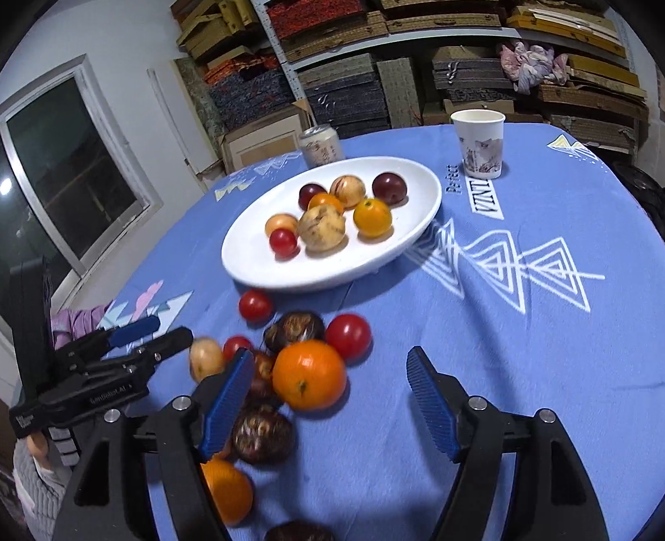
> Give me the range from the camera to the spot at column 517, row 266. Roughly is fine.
As far as I can tell, the spot at column 517, row 266 is 0.18 metres from the camera.
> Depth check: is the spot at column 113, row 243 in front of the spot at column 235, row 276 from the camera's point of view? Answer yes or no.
no
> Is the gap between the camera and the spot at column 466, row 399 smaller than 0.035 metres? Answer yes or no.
no
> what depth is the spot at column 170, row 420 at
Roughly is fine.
From the lens, the spot at column 170, row 420 is about 0.06 metres away.
